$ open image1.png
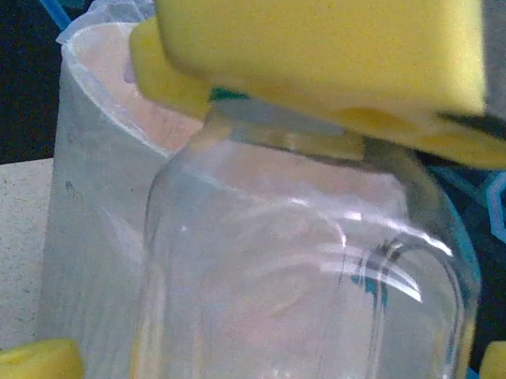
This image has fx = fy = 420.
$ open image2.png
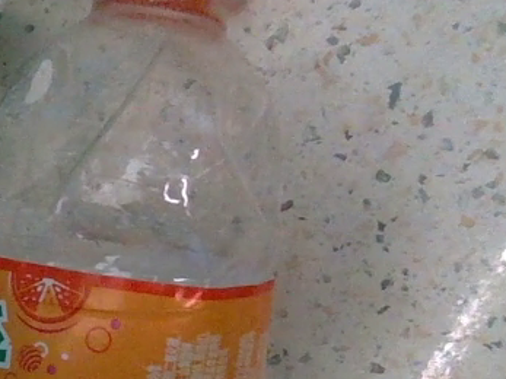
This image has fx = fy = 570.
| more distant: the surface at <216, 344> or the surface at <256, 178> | The surface at <256, 178>. |
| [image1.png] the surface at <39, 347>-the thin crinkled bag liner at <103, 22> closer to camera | The surface at <39, 347>. |
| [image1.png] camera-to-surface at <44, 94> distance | 58.7 centimeters. |
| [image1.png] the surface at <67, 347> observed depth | 8.9 centimeters. |
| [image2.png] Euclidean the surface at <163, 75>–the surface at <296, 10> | 4.0 centimeters. |
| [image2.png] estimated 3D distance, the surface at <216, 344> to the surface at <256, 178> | 3.5 centimeters. |
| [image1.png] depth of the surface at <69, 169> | 23.5 centimeters. |
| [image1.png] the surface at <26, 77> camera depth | 55.4 centimeters. |
